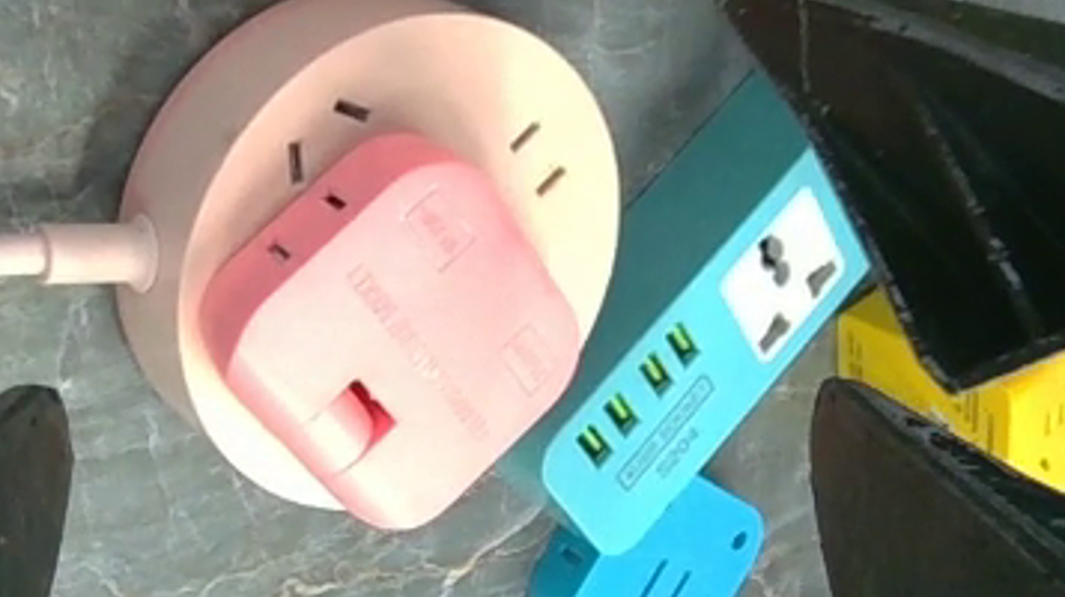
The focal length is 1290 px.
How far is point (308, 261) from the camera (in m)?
0.210
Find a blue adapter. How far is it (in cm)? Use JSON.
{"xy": [741, 261], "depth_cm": 29.9}
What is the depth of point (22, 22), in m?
0.216
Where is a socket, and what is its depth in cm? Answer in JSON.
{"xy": [371, 58], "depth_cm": 22.5}
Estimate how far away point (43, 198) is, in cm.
22.9
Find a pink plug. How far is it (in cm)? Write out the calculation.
Position in the image: (389, 326)
Edges: (281, 437), (514, 218)
Apparent span = sqrt((514 - 281)**2 + (437 - 218)**2) = 320 px
Actual span ~ 5.6 cm
Depth = focal length * actual span / apparent span = 1290 * 5.6 / 320 = 22.6 cm
